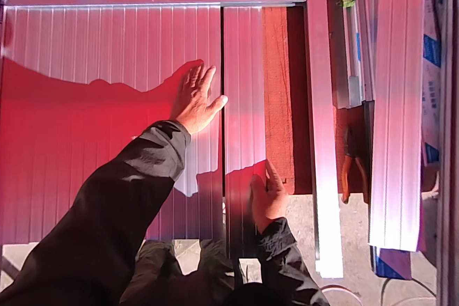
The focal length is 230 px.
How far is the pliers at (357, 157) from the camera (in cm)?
52.9
